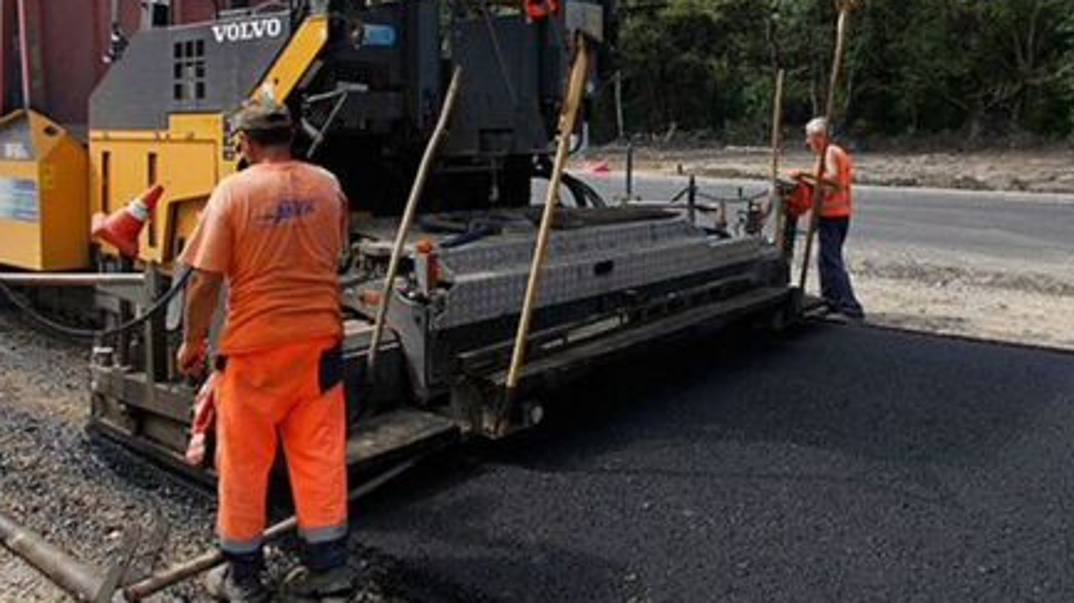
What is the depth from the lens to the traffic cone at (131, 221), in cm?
342.0
